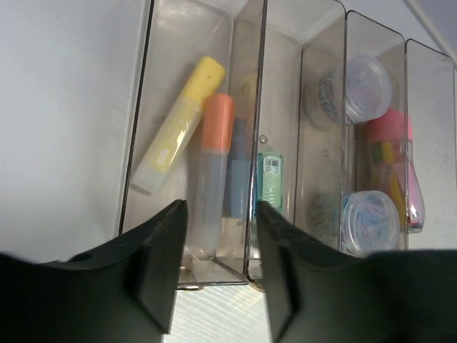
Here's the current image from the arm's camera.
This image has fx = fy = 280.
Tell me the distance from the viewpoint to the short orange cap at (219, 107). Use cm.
22.4
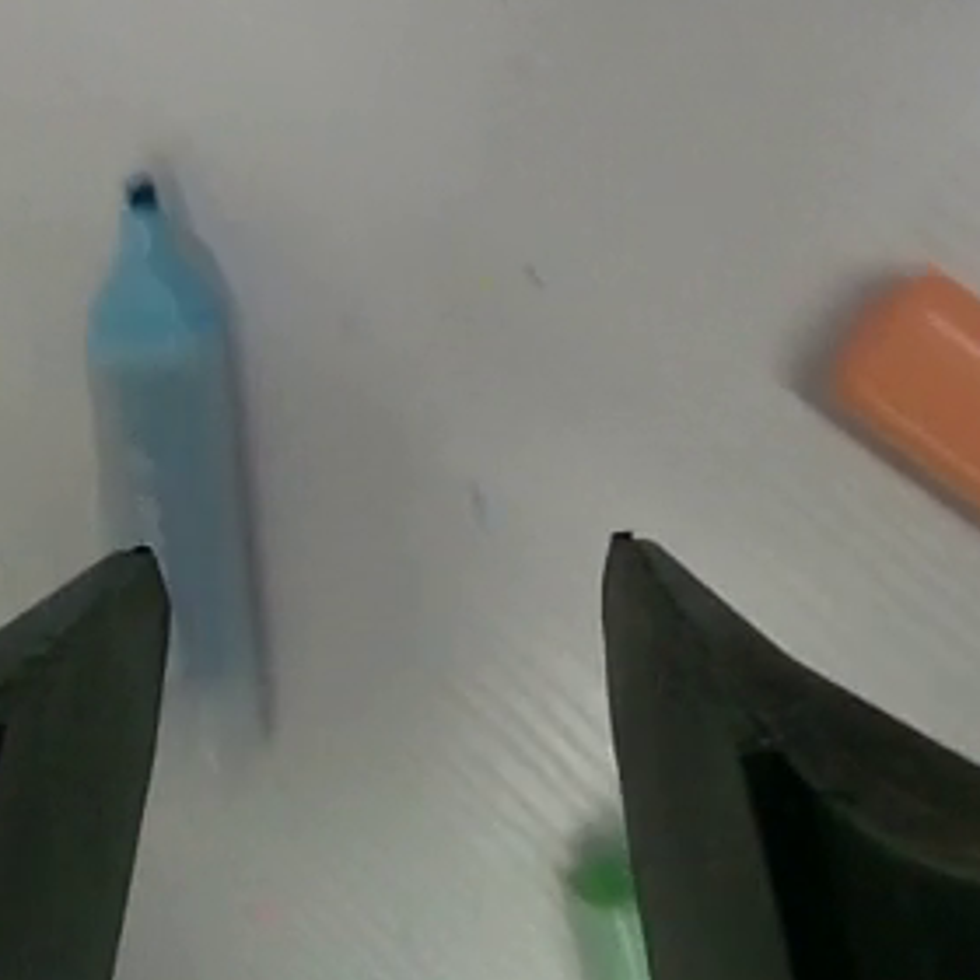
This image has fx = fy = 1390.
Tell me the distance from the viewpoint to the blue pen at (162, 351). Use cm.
23.5
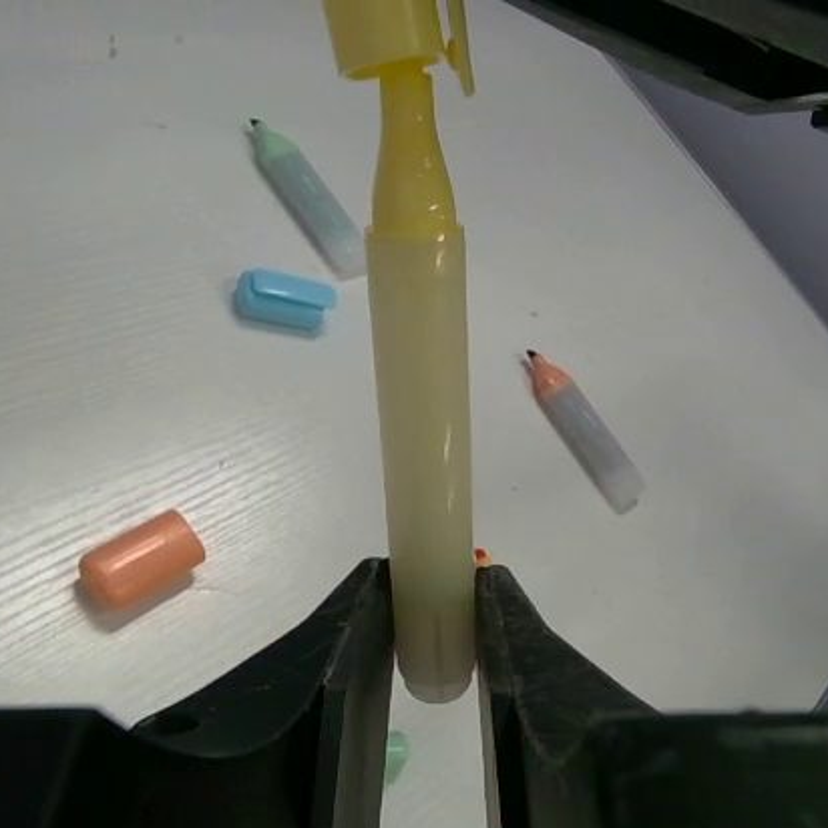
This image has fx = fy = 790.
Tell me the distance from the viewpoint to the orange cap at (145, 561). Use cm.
28.0
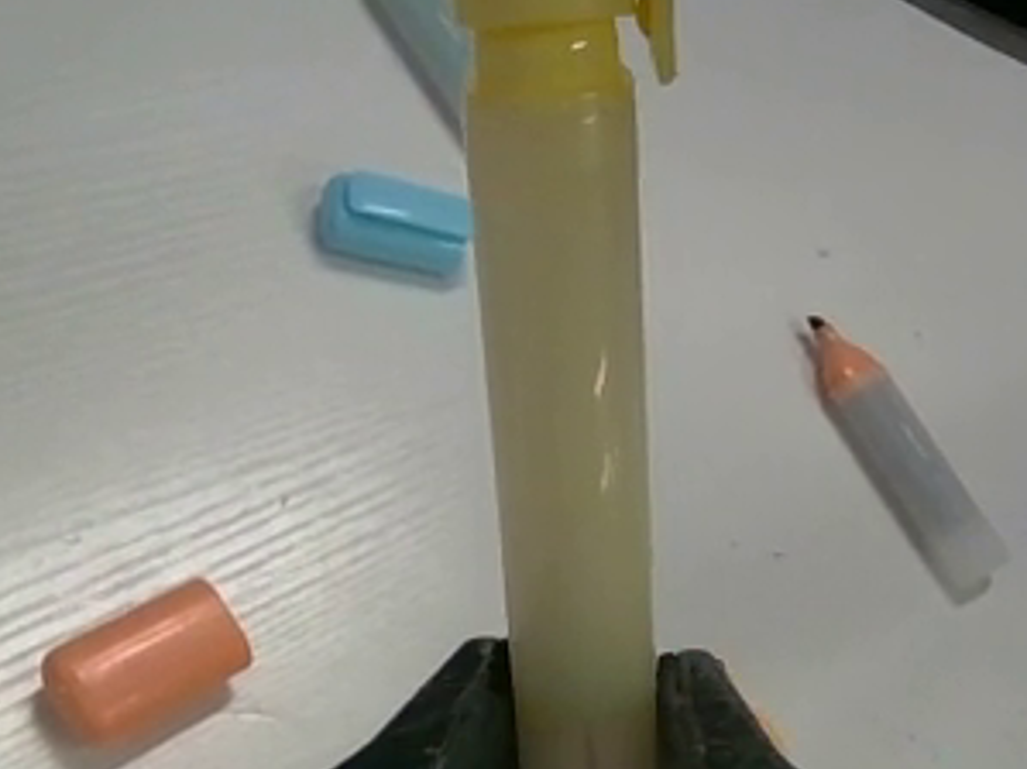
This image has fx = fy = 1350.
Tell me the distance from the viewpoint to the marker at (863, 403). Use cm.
44.1
